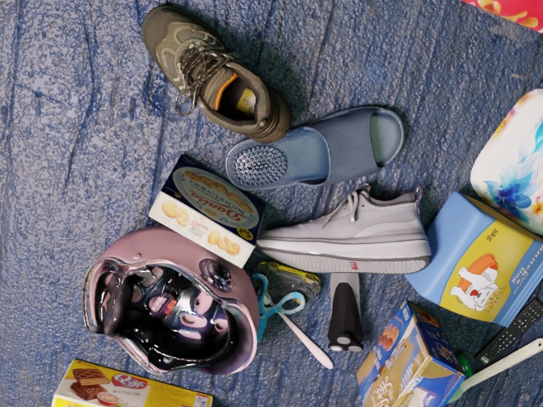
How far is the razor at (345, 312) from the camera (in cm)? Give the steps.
Edges: (345, 272), (345, 350)
Actual size parallel to the image plane ≈ 12.0 cm
Size in pixels = 350 − 272 = 78 px
Focal length ≈ 760 px
Distance from the camera = focal length × actual size / size in pixels = 760 × 12.0 / 78 = 116.9 cm
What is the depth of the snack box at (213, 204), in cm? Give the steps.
Edges: (163, 185), (257, 237)
Actual size parallel to the image plane ≈ 14.9 cm
Size in pixels = √((257 − 163)² + (237 − 185)²) = 107 px
Distance from the camera = focal length × actual size / size in pixels = 760 × 14.9 / 107 = 105.8 cm
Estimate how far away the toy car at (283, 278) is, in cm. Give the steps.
Edges: (252, 271), (319, 292)
Actual size parallel to the image plane ≈ 10.8 cm
Size in pixels = √((319 − 252)² + (292 − 271)²) = 70 px
Distance from the camera = focal length × actual size / size in pixels = 760 × 10.8 / 70 = 117.3 cm
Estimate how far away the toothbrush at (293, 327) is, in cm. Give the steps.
Edges: (262, 297), (332, 367)
Actual size parallel to the image plane ≈ 15.8 cm
Size in pixels = √((332 − 262)² + (367 − 297)²) = 99 px
Distance from the camera = focal length × actual size / size in pixels = 760 × 15.8 / 99 = 121.3 cm
